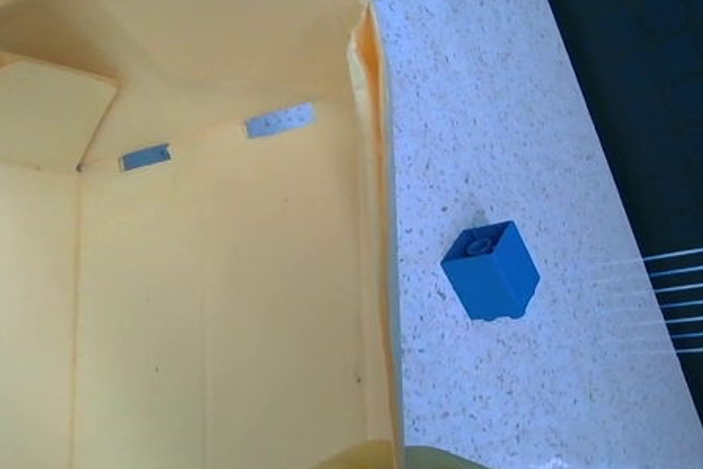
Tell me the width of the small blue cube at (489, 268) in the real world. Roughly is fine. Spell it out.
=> Forty-two millimetres.
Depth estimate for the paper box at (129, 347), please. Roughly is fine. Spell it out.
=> One hundred forty-nine millimetres.
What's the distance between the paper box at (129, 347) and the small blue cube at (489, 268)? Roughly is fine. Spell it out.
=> One hundred ninety-one millimetres.
